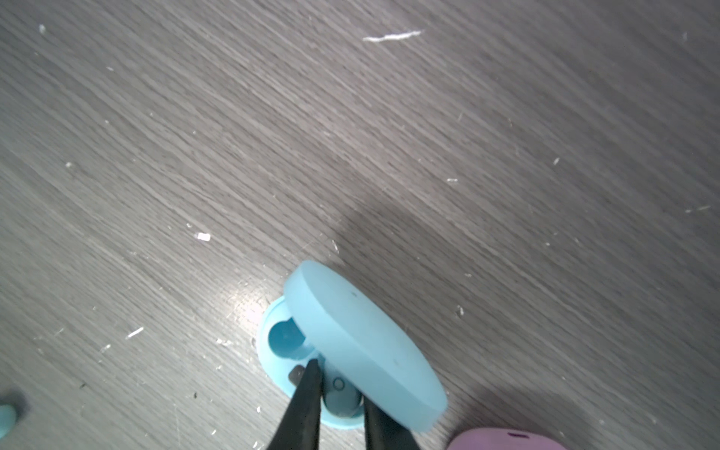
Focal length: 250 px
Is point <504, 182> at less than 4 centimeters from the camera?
No.
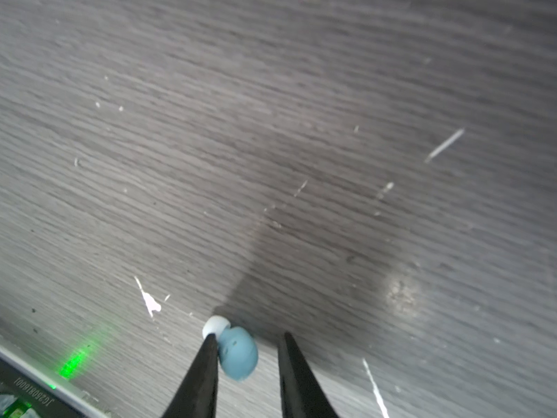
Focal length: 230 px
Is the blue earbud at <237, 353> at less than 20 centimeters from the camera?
Yes.
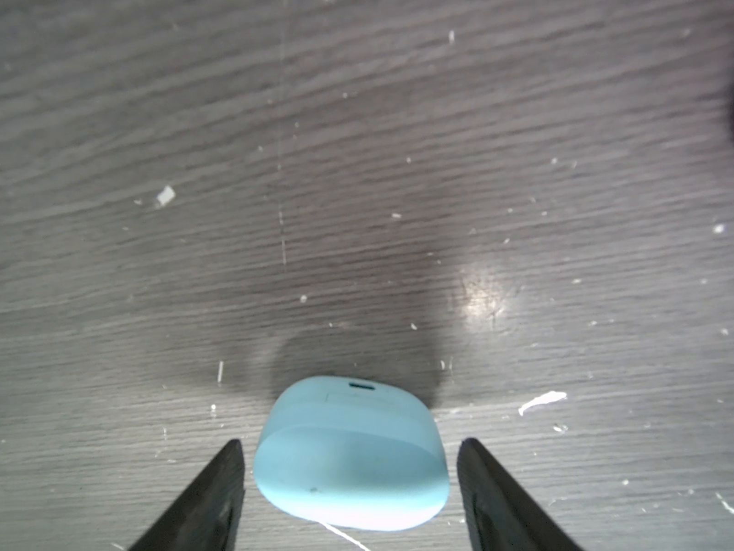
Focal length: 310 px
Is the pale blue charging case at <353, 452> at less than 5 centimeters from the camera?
No.
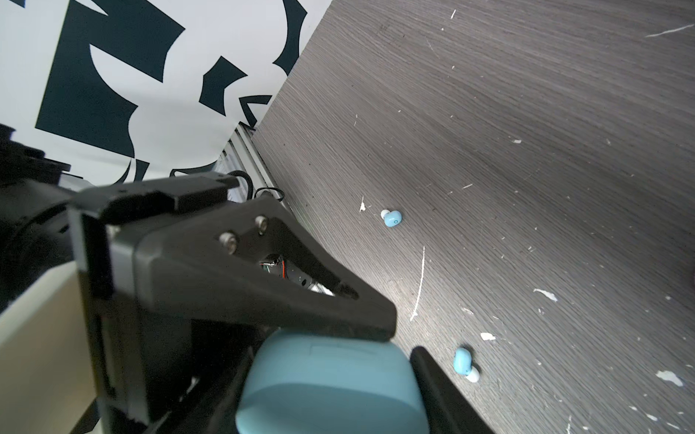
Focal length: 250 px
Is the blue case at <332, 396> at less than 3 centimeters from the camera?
No.
